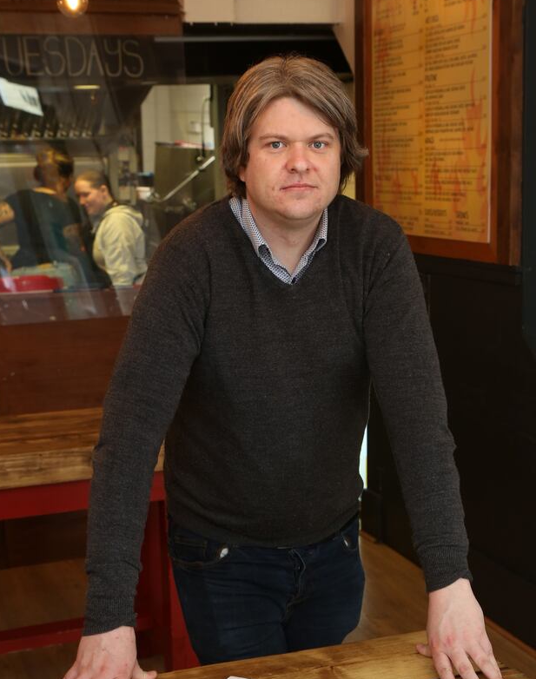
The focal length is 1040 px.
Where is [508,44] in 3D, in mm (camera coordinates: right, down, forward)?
(825, -1011, 3528)

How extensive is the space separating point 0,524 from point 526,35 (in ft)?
10.00

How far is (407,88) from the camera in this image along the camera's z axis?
4239 millimetres

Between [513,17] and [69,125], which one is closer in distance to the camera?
[513,17]

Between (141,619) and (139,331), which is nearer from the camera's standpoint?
(139,331)

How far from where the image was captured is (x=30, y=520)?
15.5 ft

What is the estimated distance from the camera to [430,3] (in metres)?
4.01

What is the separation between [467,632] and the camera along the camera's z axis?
1.66 meters

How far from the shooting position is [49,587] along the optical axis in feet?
14.7

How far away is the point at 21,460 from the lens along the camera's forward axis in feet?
10.0

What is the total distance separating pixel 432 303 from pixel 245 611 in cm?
249

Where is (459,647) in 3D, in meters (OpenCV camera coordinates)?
(0.31, 0.49, 1.65)

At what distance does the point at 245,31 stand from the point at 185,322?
3562mm

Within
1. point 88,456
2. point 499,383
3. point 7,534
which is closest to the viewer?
point 88,456

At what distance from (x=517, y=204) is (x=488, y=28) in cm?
63

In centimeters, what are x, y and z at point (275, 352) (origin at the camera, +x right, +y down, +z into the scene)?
(1, 2, 181)

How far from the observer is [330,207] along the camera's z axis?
6.50 ft

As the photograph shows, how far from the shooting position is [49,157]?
16.0 ft

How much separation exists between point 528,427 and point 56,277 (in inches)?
92.6

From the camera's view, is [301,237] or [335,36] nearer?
[301,237]

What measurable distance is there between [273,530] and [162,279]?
1.68 feet

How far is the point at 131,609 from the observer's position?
161 centimetres

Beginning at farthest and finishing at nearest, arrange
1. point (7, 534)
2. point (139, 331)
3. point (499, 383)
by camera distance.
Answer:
point (7, 534) → point (499, 383) → point (139, 331)
